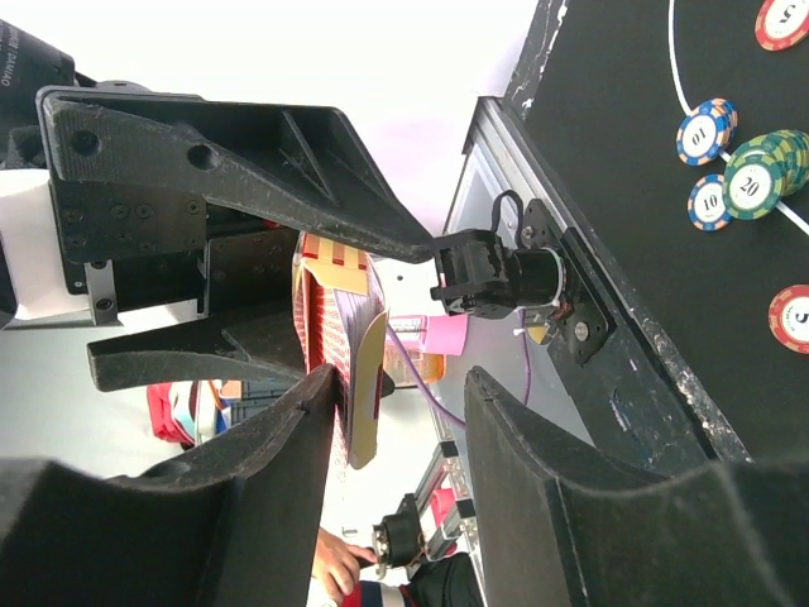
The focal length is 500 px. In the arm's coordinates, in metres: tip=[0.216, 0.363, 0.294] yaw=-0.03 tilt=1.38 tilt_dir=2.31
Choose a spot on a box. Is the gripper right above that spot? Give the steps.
Box: at (331, 323)
Spot straight below the gripper: (400, 374)
Gap right in the picture ≈ -0.004 m
Gap up in the picture ≈ 0.015 m
Picture right, in the arm's axes = (cos(yaw), sin(yaw)) = (cos(-0.03), sin(-0.03)) = (1.000, -0.030)
Picture up, in the arm's axes = (-sin(yaw), cos(yaw)) = (0.030, 1.000)
Move = gap right · picture right + gap up · picture up = -0.004 · (1.000, -0.030) + 0.015 · (0.030, 1.000) = (-0.004, 0.015) m
Goal = tip + move = (0.216, 0.363) + (-0.004, 0.015) = (0.212, 0.378) m
Distance to move = √((-0.004)² + 0.015²) = 0.016 m
Lined up (within 0.02 m)? 0.016 < 0.02, so yes
